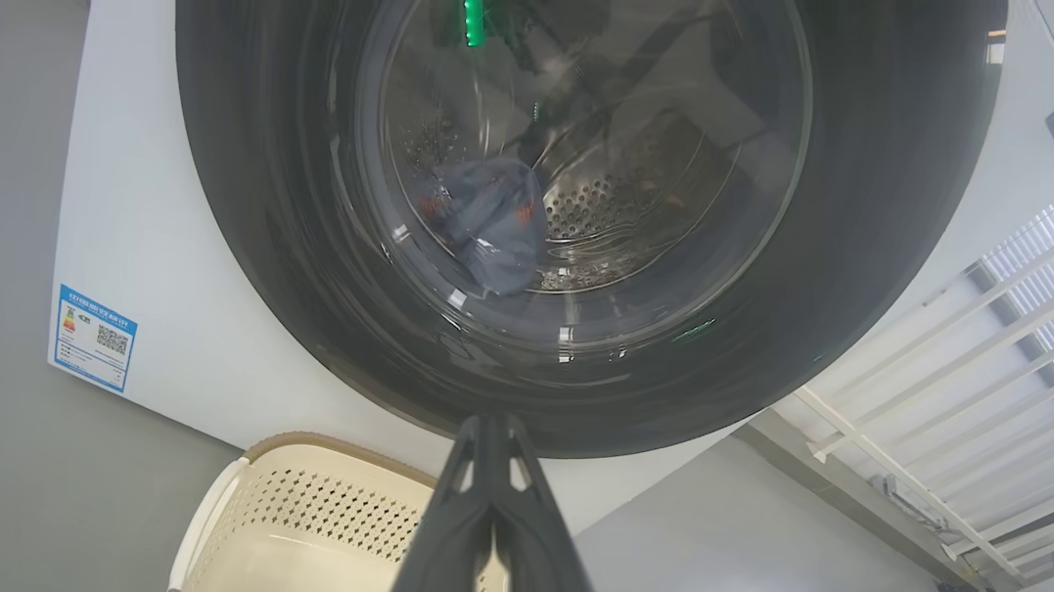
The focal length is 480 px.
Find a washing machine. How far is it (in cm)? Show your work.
Location: (451, 272)
Edges: (56, 265), (963, 265)
Apparent size = 963 - 56 = 907 px
Real size ≈ 71.6 cm
Distance from the camera = focal length * real size / apparent size = 480 * 71.6 / 907 = 37.9 cm
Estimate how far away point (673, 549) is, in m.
0.863
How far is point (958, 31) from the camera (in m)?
0.227
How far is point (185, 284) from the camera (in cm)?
38.2
